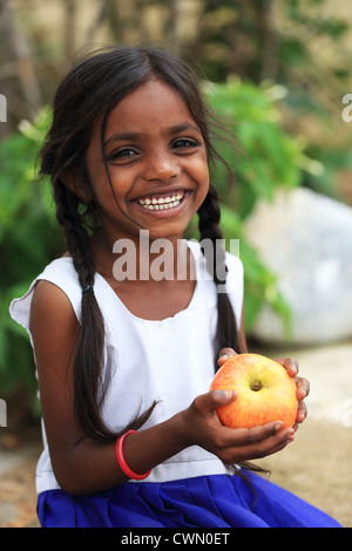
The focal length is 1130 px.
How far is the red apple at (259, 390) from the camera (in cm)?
86.3
